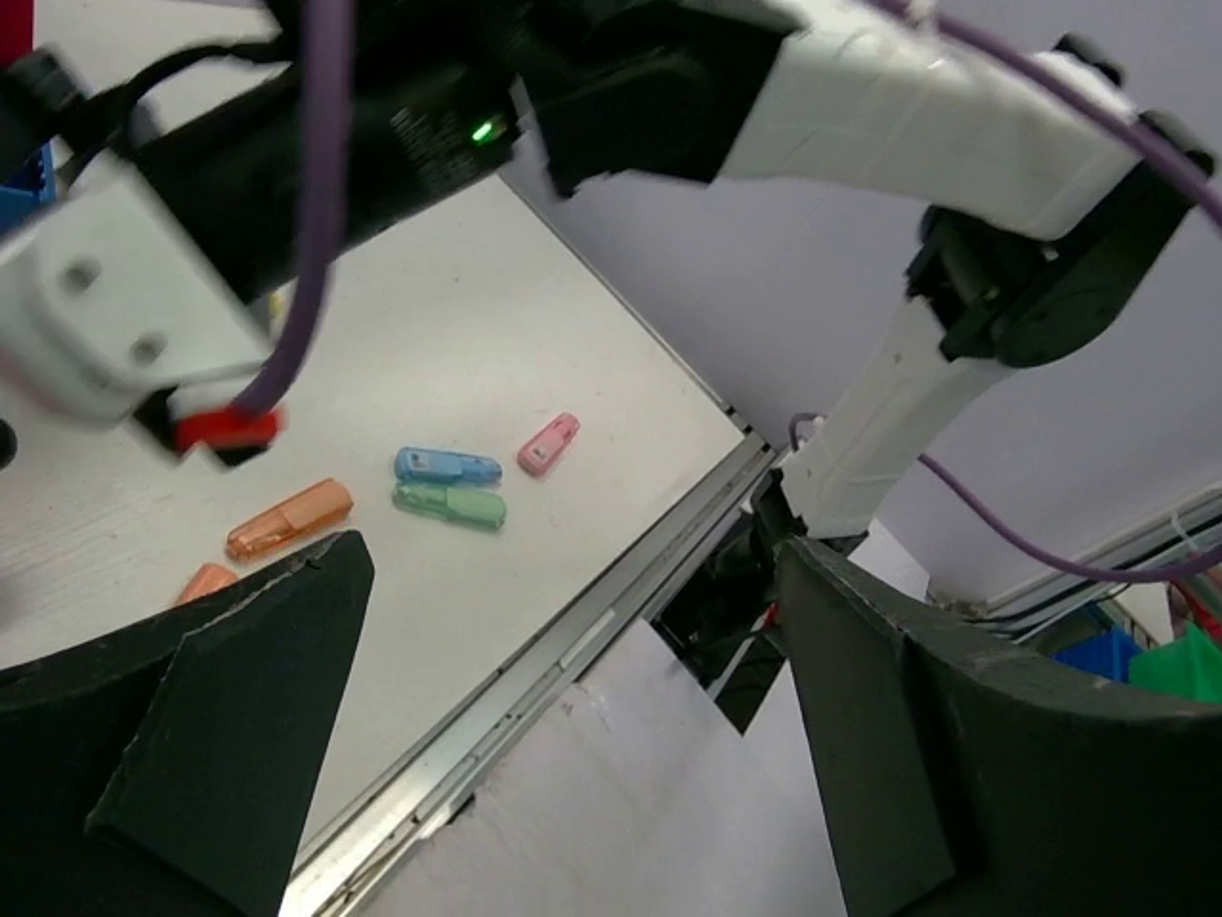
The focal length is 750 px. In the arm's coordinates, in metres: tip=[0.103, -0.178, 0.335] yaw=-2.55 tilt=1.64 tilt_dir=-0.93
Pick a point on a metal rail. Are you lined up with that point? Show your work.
Metal rail: at (573, 640)
Going straight down, the gripper lands at: (211, 906)
Gap right in the image ≈ 0.186 m
Gap up in the image ≈ 0.200 m
Image right, in the arm's axes = (cos(yaw), sin(yaw)) = (cos(-2.55), sin(-2.55)) = (-0.830, -0.558)
Image up, in the arm's axes = (-sin(yaw), cos(yaw)) = (0.558, -0.830)
Move = gap right × image right + gap up × image up = 0.186 × (-0.830, -0.558) + 0.200 × (0.558, -0.830) = (-0.043, -0.270) m
Target = tip + move = (0.103, -0.178) + (-0.043, -0.270) = (0.060, -0.448) m
Distance to move = √((-0.043)² + (-0.270)²) = 0.273 m
Lined up (within 0.02 m)? 0.273 ≥ 0.02, so no
